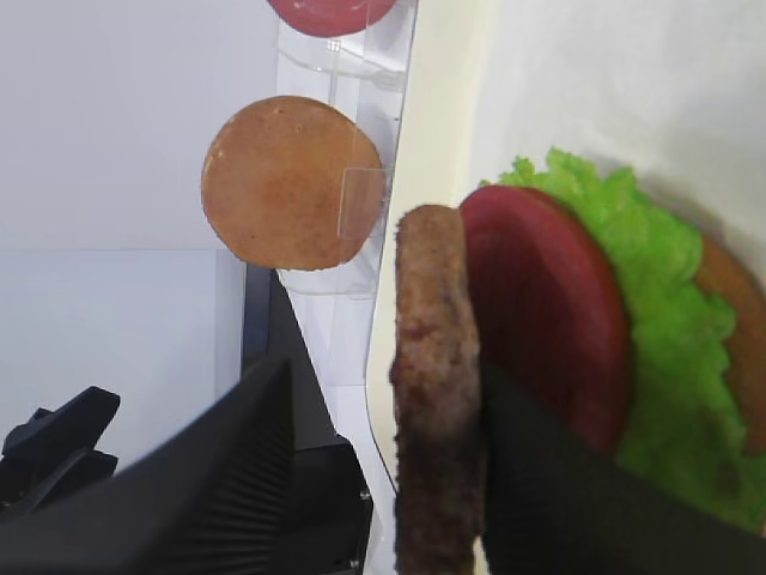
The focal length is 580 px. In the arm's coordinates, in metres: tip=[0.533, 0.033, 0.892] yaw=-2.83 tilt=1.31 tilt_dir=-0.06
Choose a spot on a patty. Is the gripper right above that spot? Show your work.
Patty: pixel (437, 397)
Going straight down, the gripper lands at: (562, 379)
Gap right in the picture ~ 0.023 m, ignoring height (the point only appears left of the landing spot because of the viewpoint)
Gap up in the picture ~ 0.004 m
Picture right, in the arm's axes = (cos(yaw), sin(yaw)) = (cos(-2.83), sin(-2.83)) = (-0.952, -0.307)
Picture up, in the arm's axes = (-sin(yaw), cos(yaw)) = (0.307, -0.952)
Move = gap right * picture right + gap up * picture up = 0.023 * (-0.952, -0.307) + 0.004 * (0.307, -0.952) = (-0.021, -0.011) m
Goal = tip + move = (0.533, 0.033) + (-0.021, -0.011) = (0.512, 0.022) m
Length of the move = sqrt((-0.021)**2 + (-0.011)**2) = 0.024 m
Lined up (within 0.02 m)? 0.024 >= 0.02, so no
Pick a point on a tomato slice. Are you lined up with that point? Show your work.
Tomato slice: pixel (545, 312)
Going straight down, the gripper lands at: (562, 379)
Gap right in the picture ~ -0.006 m
Gap up in the picture ~ 0.014 m
Picture right, in the arm's axes = (cos(yaw), sin(yaw)) = (cos(-2.83), sin(-2.83)) = (-0.952, -0.307)
Picture up, in the arm's axes = (-sin(yaw), cos(yaw)) = (0.307, -0.952)
Move = gap right * picture right + gap up * picture up = -0.006 * (-0.952, -0.307) + 0.014 * (0.307, -0.952) = (0.010, -0.011) m
Goal = tip + move = (0.533, 0.033) + (0.010, -0.011) = (0.543, 0.022) m
Length of the move = sqrt(0.010**2 + (-0.011)**2) = 0.015 m
Lined up (within 0.02 m)? 0.015 < 0.02, so yes
